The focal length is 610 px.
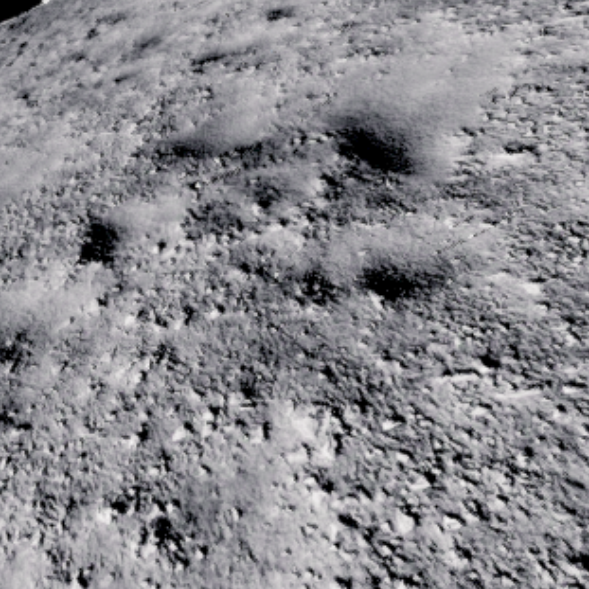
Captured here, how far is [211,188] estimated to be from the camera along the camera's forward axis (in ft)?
13.9

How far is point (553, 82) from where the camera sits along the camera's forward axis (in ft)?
11.9

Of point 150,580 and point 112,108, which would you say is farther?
point 112,108

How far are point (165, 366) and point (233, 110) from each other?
2.95 m

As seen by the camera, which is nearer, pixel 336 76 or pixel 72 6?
pixel 336 76

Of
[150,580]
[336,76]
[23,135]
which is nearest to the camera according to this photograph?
[150,580]

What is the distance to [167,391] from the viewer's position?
280 cm

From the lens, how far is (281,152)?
14.0 feet

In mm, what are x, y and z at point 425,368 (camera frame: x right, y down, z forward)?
(518, 295, 2360)

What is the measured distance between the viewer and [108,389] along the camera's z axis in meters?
2.97

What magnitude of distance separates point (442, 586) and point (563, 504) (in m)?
0.44

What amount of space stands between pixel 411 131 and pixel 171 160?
2.00m

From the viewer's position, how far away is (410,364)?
2403 millimetres

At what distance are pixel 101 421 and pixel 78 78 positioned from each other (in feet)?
22.3

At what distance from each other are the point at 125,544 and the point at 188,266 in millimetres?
1723

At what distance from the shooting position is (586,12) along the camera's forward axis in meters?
4.13

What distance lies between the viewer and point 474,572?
1727 millimetres

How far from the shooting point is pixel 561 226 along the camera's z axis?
8.85ft

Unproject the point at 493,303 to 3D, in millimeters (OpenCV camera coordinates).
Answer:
(828, 44, 2490)

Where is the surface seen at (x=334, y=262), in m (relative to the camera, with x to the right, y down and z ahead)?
(0.21, -0.16, 3.10)

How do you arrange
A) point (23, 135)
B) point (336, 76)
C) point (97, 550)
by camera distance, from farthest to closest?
point (23, 135)
point (336, 76)
point (97, 550)

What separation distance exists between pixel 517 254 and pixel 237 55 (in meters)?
4.61
